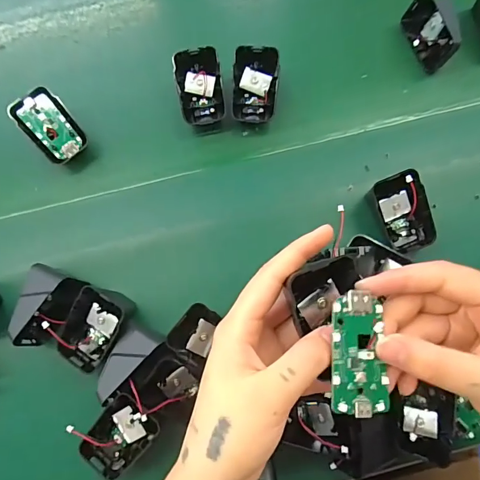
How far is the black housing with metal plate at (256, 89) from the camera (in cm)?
39.2
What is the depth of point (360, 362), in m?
0.21
